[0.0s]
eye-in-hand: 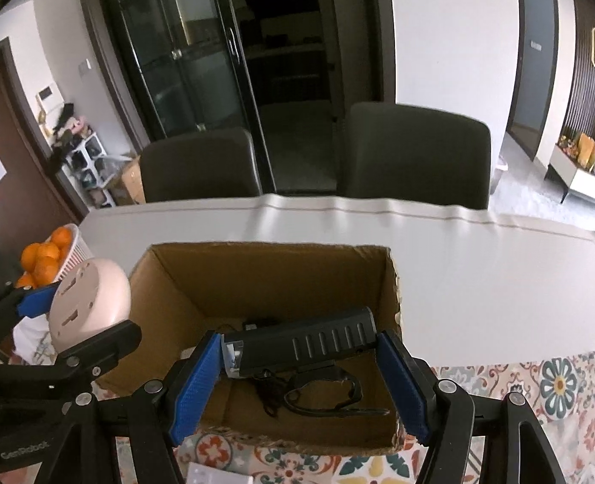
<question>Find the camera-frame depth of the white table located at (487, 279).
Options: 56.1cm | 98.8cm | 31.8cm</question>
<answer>31.8cm</answer>
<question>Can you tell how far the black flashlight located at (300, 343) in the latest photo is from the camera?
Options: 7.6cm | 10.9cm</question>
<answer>10.9cm</answer>
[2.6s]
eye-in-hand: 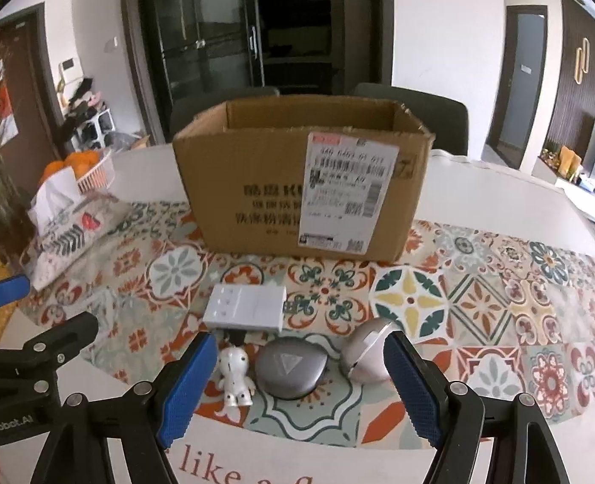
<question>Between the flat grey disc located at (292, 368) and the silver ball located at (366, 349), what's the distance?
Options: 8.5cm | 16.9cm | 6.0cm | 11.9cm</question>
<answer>6.0cm</answer>
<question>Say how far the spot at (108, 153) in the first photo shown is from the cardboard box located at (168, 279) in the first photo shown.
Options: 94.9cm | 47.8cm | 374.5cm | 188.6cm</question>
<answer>188.6cm</answer>
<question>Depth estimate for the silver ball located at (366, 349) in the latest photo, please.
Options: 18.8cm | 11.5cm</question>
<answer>18.8cm</answer>
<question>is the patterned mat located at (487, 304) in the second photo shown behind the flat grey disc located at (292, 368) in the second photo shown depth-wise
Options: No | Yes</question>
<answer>Yes</answer>
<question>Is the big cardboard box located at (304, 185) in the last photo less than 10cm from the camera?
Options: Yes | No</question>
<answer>No</answer>
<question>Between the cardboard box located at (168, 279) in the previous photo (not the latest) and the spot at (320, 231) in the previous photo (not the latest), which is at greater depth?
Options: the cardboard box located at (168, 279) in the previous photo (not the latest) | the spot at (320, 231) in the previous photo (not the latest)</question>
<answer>the spot at (320, 231) in the previous photo (not the latest)</answer>
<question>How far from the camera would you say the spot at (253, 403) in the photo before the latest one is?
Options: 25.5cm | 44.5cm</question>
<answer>25.5cm</answer>
